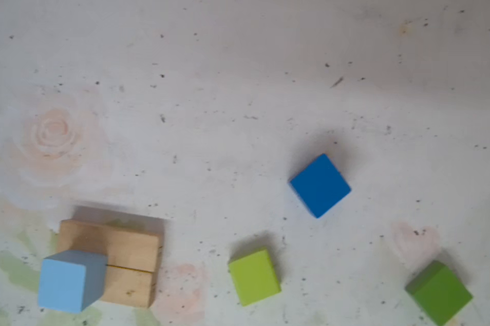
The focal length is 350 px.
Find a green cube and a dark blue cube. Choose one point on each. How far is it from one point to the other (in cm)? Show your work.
Green cube: pixel (437, 288), depth ≈ 23.5 cm
Dark blue cube: pixel (320, 186), depth ≈ 22.6 cm
Gap in the image plane ≈ 10.4 cm
Depth gap = 23.5 − 22.6 = 0.9 cm
Total distance = √(gap in the image plane² + depth gap²) = √(10.4² + 0.9²) = 10.4 cm
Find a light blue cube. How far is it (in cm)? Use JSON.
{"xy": [74, 271], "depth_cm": 22.1}
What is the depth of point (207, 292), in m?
0.260
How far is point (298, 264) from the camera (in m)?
0.255
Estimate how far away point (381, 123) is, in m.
0.254
